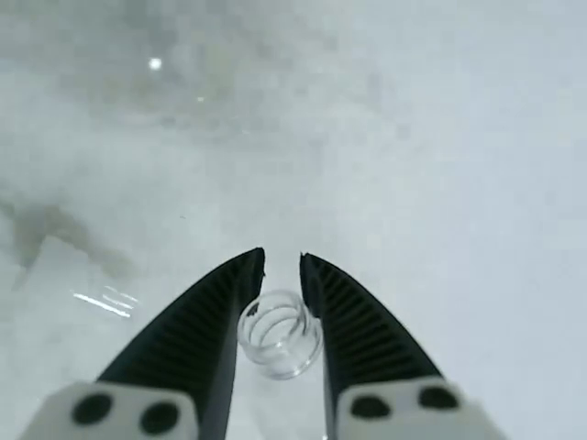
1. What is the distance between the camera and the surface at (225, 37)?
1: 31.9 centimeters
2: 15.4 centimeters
2
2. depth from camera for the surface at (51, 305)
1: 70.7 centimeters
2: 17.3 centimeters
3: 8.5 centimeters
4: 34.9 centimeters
2
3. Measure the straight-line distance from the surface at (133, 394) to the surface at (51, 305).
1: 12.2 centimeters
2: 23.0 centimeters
1
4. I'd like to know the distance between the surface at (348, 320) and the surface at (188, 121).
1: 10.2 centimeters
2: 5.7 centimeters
1
